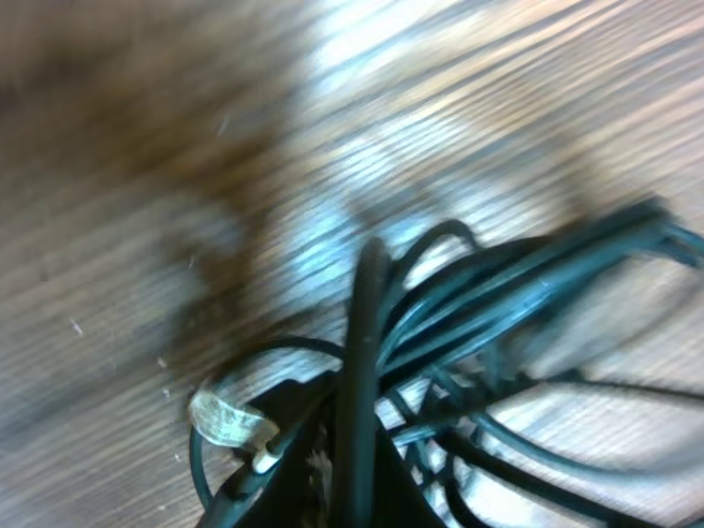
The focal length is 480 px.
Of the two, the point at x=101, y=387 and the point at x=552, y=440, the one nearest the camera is the point at x=101, y=387.
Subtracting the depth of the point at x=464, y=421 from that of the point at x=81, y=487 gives -2.9 cm.
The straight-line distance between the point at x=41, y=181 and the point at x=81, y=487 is 9.8 cm.
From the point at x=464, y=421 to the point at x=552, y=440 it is 5.4 cm.
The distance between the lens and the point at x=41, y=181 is 9.8 cm.
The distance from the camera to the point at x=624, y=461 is 22.5 cm.
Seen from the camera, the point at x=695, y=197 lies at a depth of 15.0 cm.
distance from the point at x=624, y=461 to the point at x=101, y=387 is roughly 22.8 cm
